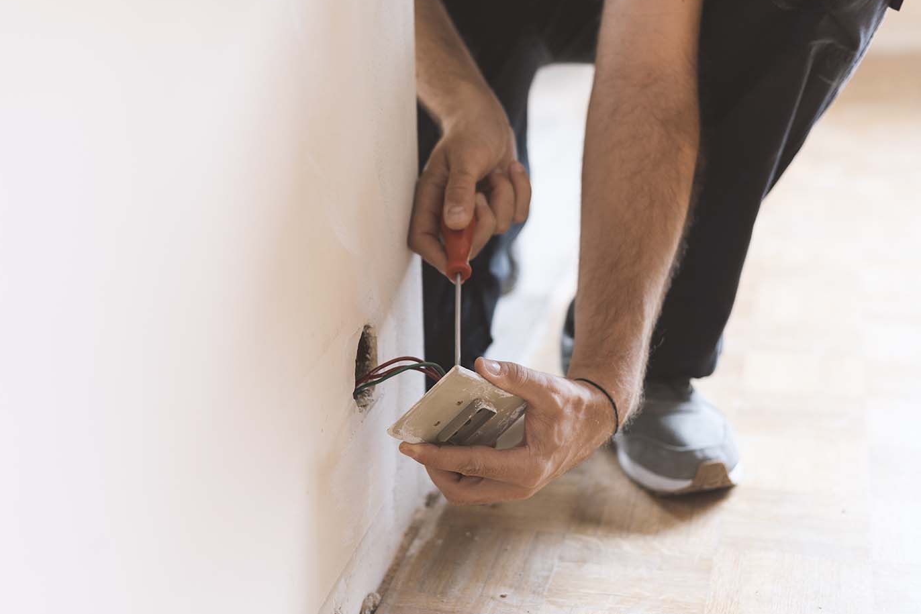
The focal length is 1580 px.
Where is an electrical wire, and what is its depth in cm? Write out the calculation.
Position in the image: (392, 372)
Opposite edges: (355, 383), (439, 365)
Span in the image = √((439 − 355)² + (383 − 365)²) = 86 px
Physical span ≈ 6.8 cm
Depth = focal length × physical span / span in the image = 1580 × 6.8 / 86 = 124.9 cm
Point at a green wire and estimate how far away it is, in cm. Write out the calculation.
Position in the image: (397, 372)
Opposite edges: (354, 388), (439, 365)
Span in the image = √((439 − 354)² + (388 − 365)²) = 88 px
Physical span ≈ 7.0 cm
Depth = focal length × physical span / span in the image = 1580 × 7.0 / 88 = 125.7 cm
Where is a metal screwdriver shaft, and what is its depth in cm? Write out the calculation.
Position in the image: (458, 273)
Opposite edges: (458, 231), (458, 365)
Span in the image = 365 − 231 = 134 px
Physical span ≈ 11.0 cm
Depth = focal length × physical span / span in the image = 1580 × 11.0 / 134 = 129.7 cm
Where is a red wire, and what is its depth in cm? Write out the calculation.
Position in the image: (395, 370)
Opposite edges: (355, 381), (438, 372)
Span in the image = √((438 − 355)² + (381 − 372)²) = 83 px
Physical span ≈ 6.6 cm
Depth = focal length × physical span / span in the image = 1580 × 6.6 / 83 = 125.6 cm
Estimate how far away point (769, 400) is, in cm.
164.3
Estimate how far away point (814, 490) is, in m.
1.458
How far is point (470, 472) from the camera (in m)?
1.208
